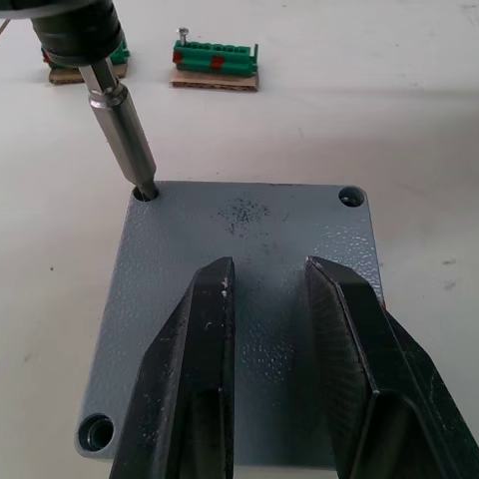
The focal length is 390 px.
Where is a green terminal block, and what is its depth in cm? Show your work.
Position in the image: (194, 55)
Opposite edges: (172, 56), (256, 60)
Span in the image = √((256 − 172)² + (60 − 56)²) = 84 px
Real span ≈ 4.7 cm
Depth = focal length × real span / span in the image = 390 × 4.7 / 84 = 21.8 cm
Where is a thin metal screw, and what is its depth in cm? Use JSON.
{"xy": [183, 30], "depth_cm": 21.0}
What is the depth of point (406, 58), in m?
0.238
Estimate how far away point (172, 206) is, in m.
0.116
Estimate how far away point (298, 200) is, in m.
0.114
